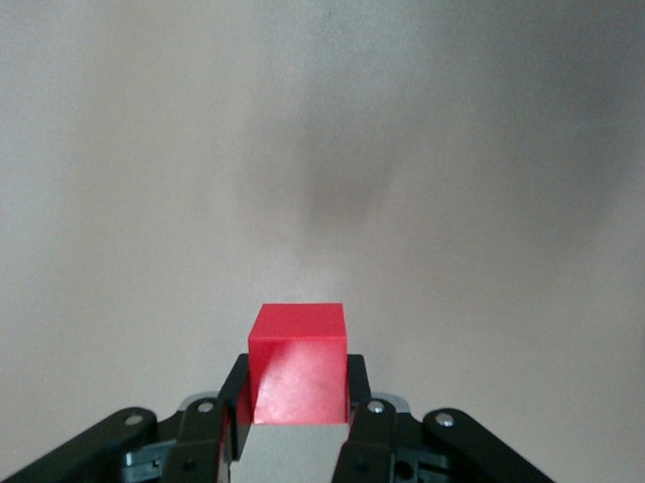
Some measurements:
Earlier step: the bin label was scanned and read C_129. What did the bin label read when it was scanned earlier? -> It read C_129.
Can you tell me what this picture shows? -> A black robotic gripper is holding a red cube between its fingers in front of a plain greyish surface.
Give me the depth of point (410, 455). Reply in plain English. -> About 106 mm from the camera.
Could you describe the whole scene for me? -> Two black gripper fingers with metal screws reach in from the bottom of the view and meet around a shiny red block. Behind them is a bare greyish-beige surface with soft, blurry shadows. No other objects stand out.
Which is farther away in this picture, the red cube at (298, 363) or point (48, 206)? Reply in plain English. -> The farther one is point (48, 206).
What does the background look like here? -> It is a plain, smooth greyish-beige surface with some soft shadows on it.
